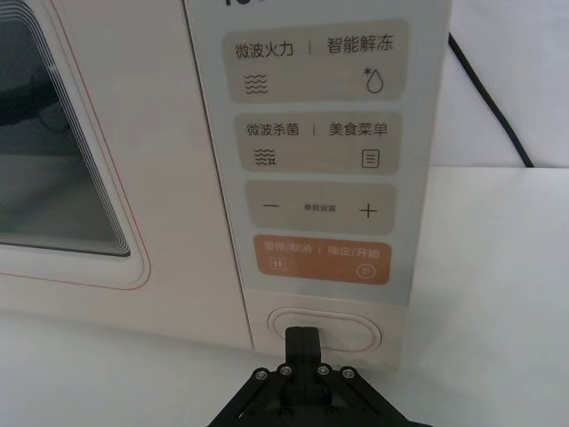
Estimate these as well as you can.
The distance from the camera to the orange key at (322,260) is 0.153 m.
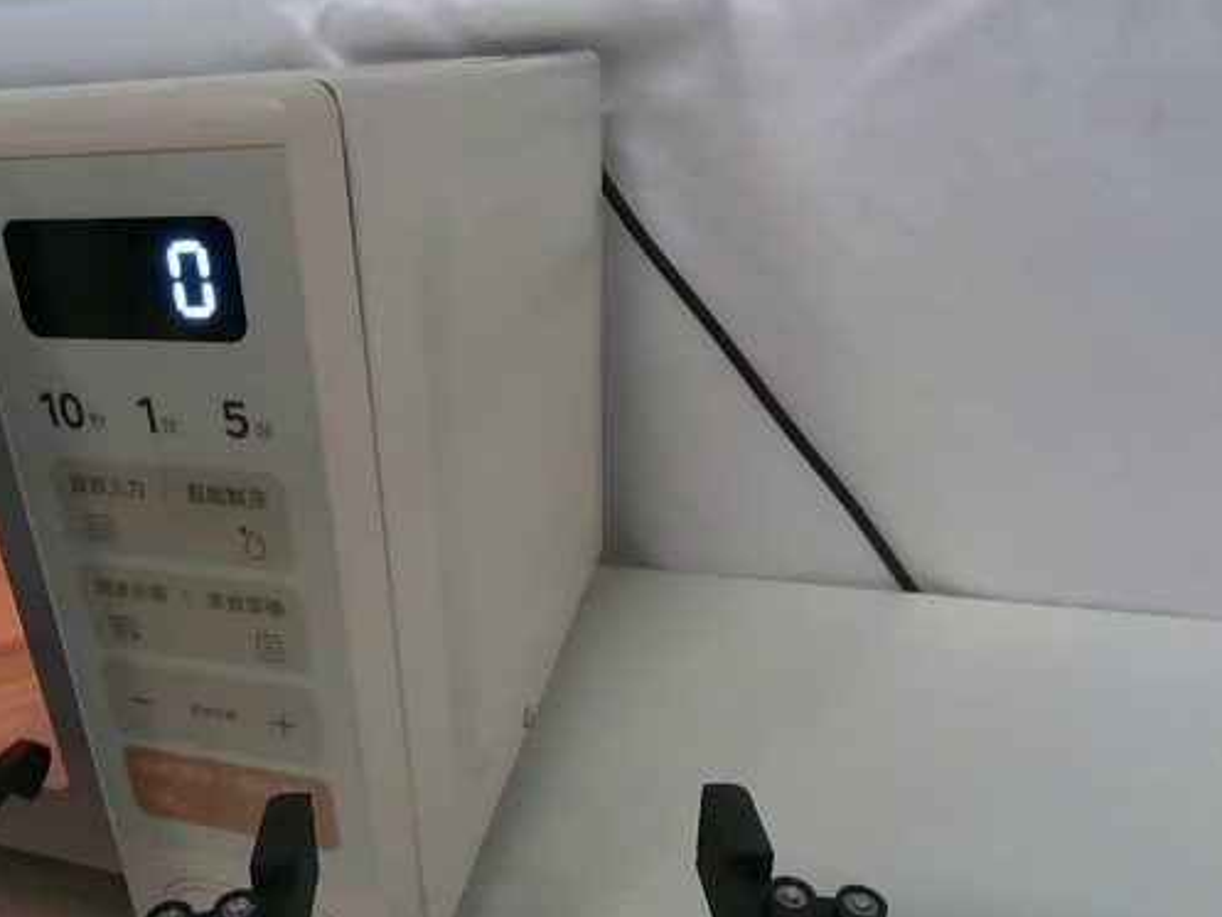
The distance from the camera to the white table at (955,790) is 0.359 m.
